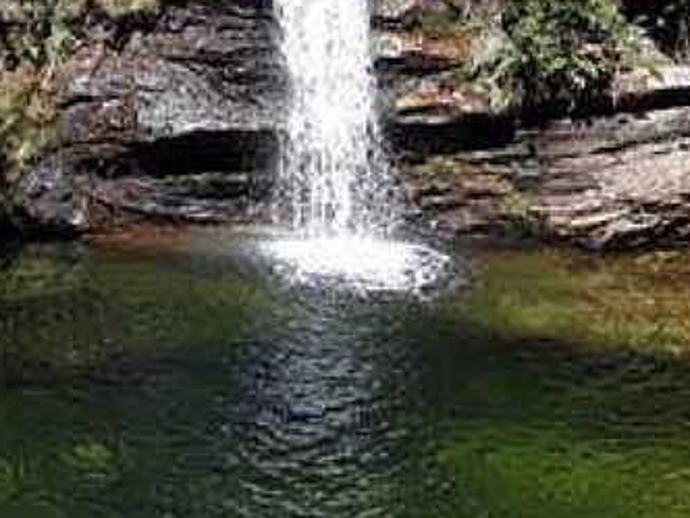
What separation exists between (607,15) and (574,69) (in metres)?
0.73

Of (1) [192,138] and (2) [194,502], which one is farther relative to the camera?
(1) [192,138]

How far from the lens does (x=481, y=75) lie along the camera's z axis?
43.7 feet

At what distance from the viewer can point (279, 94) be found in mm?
13443

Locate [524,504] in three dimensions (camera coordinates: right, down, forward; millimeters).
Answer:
(982, 1333, 7874)

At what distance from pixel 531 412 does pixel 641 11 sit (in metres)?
6.09

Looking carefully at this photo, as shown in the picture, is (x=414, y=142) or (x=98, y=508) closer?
(x=98, y=508)

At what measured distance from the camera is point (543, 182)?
1307cm

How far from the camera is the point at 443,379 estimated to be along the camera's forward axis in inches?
377

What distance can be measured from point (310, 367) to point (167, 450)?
1.62 meters

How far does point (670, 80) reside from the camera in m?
13.2

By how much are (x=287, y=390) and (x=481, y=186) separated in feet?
14.8

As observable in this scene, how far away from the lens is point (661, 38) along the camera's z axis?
45.2 ft

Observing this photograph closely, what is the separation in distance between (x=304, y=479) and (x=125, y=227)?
5181 mm

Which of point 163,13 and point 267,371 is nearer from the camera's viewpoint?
point 267,371

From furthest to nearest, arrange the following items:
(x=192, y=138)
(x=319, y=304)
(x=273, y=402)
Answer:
1. (x=192, y=138)
2. (x=319, y=304)
3. (x=273, y=402)

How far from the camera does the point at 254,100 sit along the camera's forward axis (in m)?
13.3

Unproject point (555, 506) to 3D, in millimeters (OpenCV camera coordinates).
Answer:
(1150, 1341, 7858)

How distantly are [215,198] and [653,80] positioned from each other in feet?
13.9

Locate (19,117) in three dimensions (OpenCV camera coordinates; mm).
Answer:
(-3045, -1321, 13058)

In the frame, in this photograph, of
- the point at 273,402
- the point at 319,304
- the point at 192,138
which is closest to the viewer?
the point at 273,402

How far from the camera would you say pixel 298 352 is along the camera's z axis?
992cm

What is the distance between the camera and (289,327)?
10.4 meters
